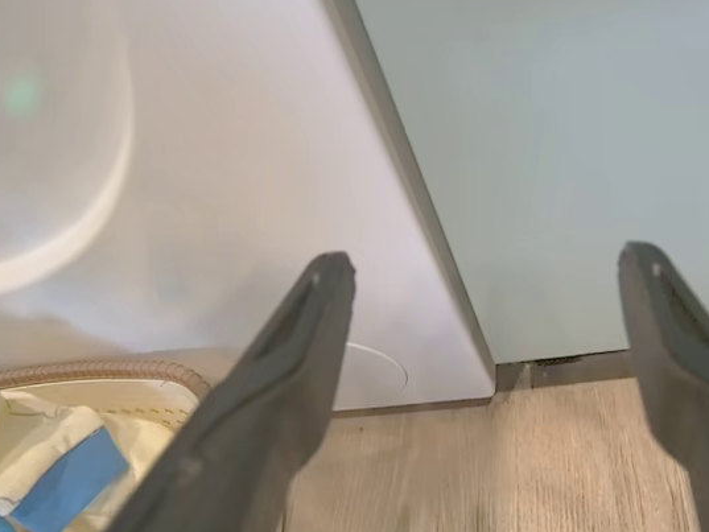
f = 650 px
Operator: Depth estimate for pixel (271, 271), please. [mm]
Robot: The camera is 386 mm from pixel (271, 271).
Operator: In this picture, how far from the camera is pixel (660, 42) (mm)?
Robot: 227 mm.
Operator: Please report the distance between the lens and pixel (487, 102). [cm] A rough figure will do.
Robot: Close to 26 cm.
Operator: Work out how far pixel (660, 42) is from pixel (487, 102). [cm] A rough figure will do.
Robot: About 7 cm, straight-line.
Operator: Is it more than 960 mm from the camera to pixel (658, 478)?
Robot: no
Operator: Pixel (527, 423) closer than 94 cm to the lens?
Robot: yes
